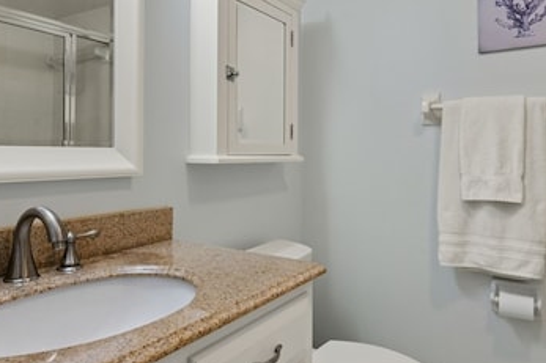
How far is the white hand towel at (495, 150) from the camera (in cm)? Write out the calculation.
Edges: (492, 96), (492, 202)
Actual span ≈ 38.4 cm
Apparent span = 202 - 96 = 106 px
Focal length ≈ 430 px
Depth = focal length · actual span / apparent span = 430 · 38.4 / 106 = 155.8 cm
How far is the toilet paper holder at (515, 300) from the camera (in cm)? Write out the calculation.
Edges: (489, 299), (541, 299)
Actual span ≈ 18.4 cm
Apparent span = 541 - 489 = 52 px
Depth = focal length · actual span / apparent span = 430 · 18.4 / 52 = 152.2 cm
